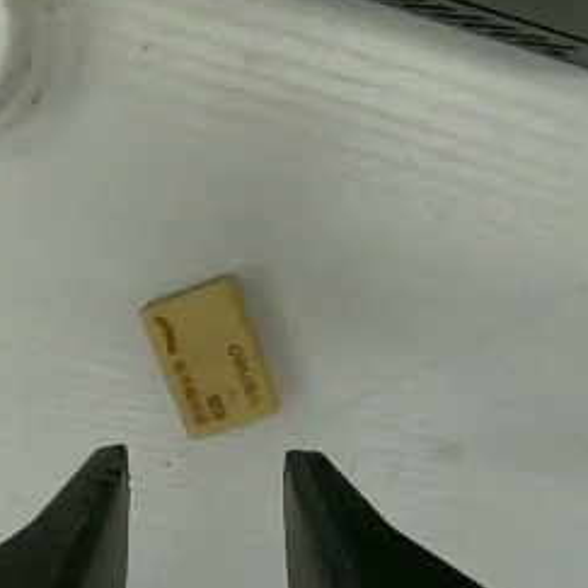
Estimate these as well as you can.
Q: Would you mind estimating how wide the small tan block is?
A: 2.2 centimeters.
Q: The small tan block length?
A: 3.2 centimeters.
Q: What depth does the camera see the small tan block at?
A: 21.0 centimeters.
